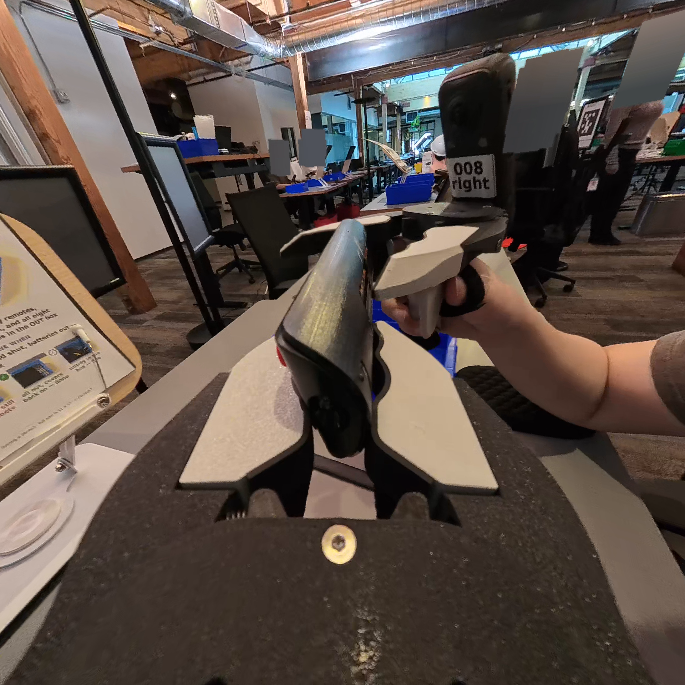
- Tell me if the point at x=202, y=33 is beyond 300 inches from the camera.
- no
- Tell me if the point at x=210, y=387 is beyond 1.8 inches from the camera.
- yes
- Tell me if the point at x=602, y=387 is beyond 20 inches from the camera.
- no
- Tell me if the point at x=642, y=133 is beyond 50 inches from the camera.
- yes
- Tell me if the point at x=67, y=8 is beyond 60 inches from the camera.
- yes
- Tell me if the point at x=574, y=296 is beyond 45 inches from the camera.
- yes
